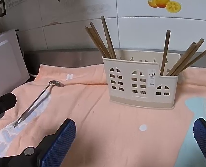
the cream utensil holder located at (142, 79) vs the metal spoon located at (35, 100), which is further away metal spoon
Compare the depth of point (35, 47) and point (192, 89); which is closer to the camera? point (192, 89)
From this vantage point, how far off is point (88, 76) in centimetres? 53.6
What distance is point (124, 159) from the camera at in centimetres? 28.6
dist the metal spoon located at (35, 100) to the cream utensil holder located at (142, 79) in centimetres? 36.2
Distance of point (65, 39) from the lens in centimetres? 56.6
Using depth, how far is point (88, 76) from point (65, 39) in centimetres? 17.9
